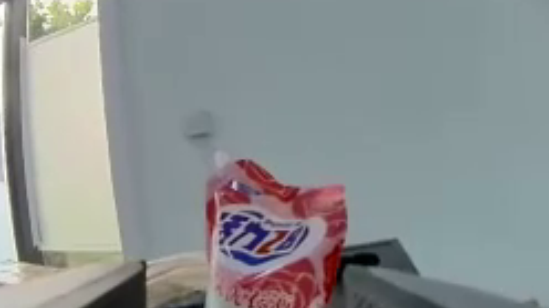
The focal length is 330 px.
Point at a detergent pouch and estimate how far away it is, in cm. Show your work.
Pixel: (273, 235)
Edges: (209, 254), (340, 258)
Size in the image = sqrt((340 - 209)**2 + (258 - 254)**2) = 131 px
Physical size ~ 17.5 cm
Depth = focal length * physical size / size in the image = 330 * 17.5 / 131 = 44.1 cm
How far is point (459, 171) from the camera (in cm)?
96.5
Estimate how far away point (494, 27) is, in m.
0.980
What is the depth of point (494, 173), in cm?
93.7
